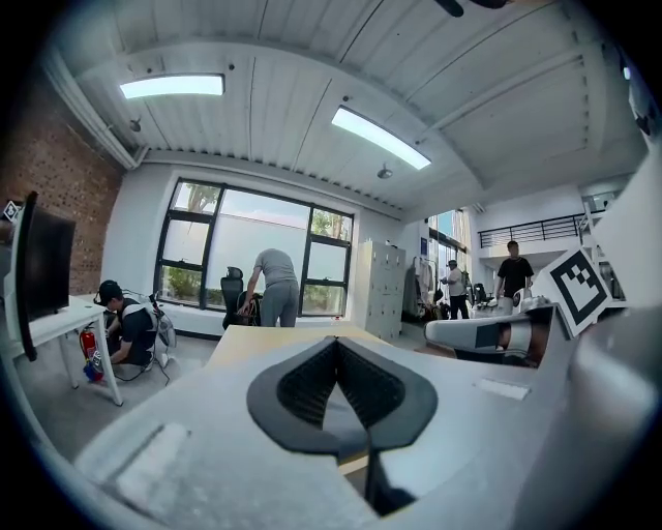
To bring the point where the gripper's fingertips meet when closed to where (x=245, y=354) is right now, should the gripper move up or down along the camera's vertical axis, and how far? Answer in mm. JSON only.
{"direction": "down", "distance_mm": 372}

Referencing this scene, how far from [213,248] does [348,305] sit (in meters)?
2.60

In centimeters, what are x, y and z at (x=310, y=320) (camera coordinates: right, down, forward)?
(-38.9, 99.6, 254.0)

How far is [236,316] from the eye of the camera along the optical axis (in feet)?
4.93

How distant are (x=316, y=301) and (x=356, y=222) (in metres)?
1.78

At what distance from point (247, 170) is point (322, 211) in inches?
60.50

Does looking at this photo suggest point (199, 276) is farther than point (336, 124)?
Yes

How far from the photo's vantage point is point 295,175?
2.38 m

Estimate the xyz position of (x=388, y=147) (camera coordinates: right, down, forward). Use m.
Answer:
(0.540, -1.133, 1.294)

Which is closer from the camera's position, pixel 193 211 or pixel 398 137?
pixel 398 137

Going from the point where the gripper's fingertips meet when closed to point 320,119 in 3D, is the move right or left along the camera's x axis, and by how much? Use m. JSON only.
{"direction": "left", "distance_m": 0.159}

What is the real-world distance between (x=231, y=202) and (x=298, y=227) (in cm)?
128.8

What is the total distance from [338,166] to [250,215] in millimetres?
1691

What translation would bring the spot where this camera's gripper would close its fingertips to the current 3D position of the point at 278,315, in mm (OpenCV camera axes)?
(-619, 541, 1520)

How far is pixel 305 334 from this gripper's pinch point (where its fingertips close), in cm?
100.4

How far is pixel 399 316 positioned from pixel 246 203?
3464 mm

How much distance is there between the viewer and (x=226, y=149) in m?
1.77

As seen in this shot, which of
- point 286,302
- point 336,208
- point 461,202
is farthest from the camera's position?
point 336,208

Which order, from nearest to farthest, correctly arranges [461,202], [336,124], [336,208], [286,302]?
[336,124]
[286,302]
[461,202]
[336,208]

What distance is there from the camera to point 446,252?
488.5 centimetres

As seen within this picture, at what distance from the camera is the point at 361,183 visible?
2.60m

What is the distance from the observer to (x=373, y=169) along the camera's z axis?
2159 mm

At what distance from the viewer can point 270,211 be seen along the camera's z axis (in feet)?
8.62

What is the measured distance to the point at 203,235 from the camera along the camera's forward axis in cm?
209.9

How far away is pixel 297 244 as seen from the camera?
2.79 m

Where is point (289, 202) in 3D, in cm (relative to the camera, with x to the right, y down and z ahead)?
(-83.8, -112.1, 276.5)

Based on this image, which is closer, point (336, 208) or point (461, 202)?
point (461, 202)
